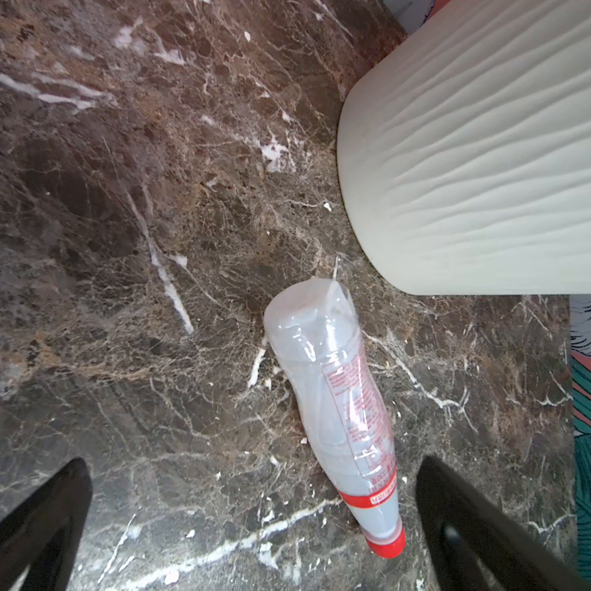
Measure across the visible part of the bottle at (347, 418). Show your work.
Real span ≈ 5.2 cm
Edges: (306, 432), (384, 407)
Apparent span = √((384 − 306)² + (432 − 407)²) = 82 px
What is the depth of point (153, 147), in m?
0.200
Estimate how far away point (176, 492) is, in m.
0.187
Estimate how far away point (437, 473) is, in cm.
8.8
